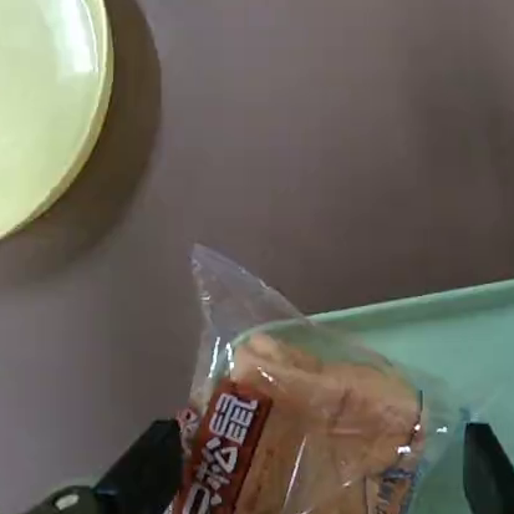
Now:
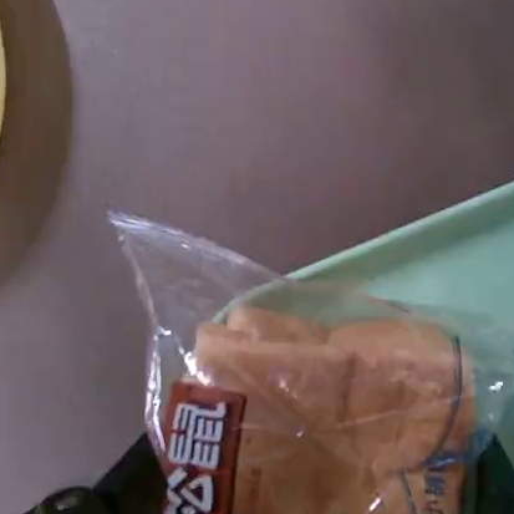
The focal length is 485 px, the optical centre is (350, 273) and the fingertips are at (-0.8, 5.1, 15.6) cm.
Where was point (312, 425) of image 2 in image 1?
[313, 428]
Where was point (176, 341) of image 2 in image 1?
[223, 348]
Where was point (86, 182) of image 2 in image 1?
[156, 191]
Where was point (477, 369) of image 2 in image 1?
[431, 414]
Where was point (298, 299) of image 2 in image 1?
[313, 336]
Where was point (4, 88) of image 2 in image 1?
[108, 104]
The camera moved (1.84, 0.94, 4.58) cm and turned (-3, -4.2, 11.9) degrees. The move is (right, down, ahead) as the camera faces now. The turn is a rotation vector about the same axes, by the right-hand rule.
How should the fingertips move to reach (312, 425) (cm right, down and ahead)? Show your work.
Same point in image 1: (313, 428)
Lens distortion: small
With the camera's turn undone = (313, 428) rotated by (3, 4.2, -11.9) degrees = (378, 401)
Shift in x = 378 - 312 = 66 px
Pixels from centre = 378 - 350 = 28 px
Depth = (focal length * move right - pixels from centre * move ahead) / shift = (485 * 1.84 - 28 * 4.58) / 66 = (892.4 - 128.24) / 66 = 764.16 / 66 = 11.6 cm
Right of the camera = (x - centre x) * depth / focal length = (312 - 350) * 11.6 / 485 = -0.9 cm
Down from the camera = (y - centre y) * depth / focal length = (425 - 273) * 11.6 / 485 = 3.6 cm
Offset = (right, down, depth) - fingertips = (-0.9, 3.6, 11.6) - (-0.8, 5.1, 15.6) = (-0.1, -1.5, -4.0) cm
If I closed now, would that point be between the fingertips? no
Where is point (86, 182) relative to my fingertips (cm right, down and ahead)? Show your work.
Same point in image 1: (156, 191)
Lens distortion: small
With the camera's turn undone = (156, 191) rotated by (3, 4.2, -11.9) degrees = (180, 205)
Shift in x = 180 - 86 = 94 px
Pixels from centre = 180 - 350 = -170 px
Depth = (focal length * move right - pixels from centre * move ahead) / shift = (485 * 1.84 - (-170) * 4.58) / 94 = (892.4 - (-778.6)) / 94 = 1671 / 94 = 17.8 cm
Right of the camera = (x - centre x) * depth / focal length = (86 - 350) * 17.8 / 485 = -9.7 cm
Down from the camera = (y - centre y) * depth / focal length = (182 - 273) * 17.8 / 485 = -3.3 cm
Offset = (right, down, depth) - fingertips = (-9.7, -3.3, 17.8) - (-0.8, 5.1, 15.6) = (-8.9, -8.4, 2.2) cm
If I closed now, would that point be between the fingertips? no
